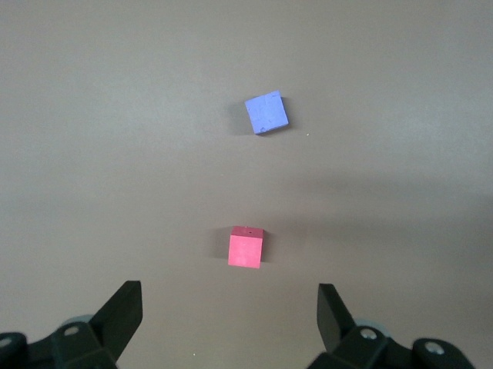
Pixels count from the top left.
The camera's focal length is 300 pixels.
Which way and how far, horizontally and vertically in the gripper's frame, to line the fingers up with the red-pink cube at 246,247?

right by 0.2 inches, down by 3.2 inches

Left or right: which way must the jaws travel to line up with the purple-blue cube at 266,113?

right

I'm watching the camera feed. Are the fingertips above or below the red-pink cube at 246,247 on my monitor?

below

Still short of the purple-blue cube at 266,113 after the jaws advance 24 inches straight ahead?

nope

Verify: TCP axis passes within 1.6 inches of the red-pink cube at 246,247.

nope

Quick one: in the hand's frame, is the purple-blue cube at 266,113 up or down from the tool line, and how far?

up by 6.3 inches

